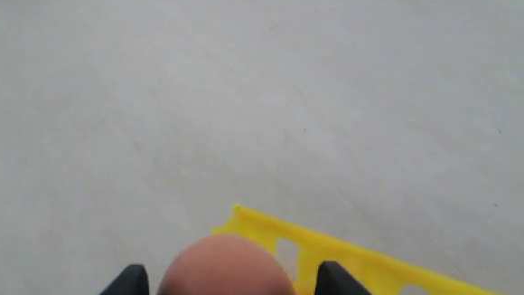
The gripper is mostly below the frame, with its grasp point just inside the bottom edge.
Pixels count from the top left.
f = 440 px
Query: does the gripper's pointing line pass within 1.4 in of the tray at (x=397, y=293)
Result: Nope
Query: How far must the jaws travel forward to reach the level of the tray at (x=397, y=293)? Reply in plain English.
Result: Looking down the gripper's axis, the fingertips are behind the tray at (x=397, y=293) by 5.1 cm.
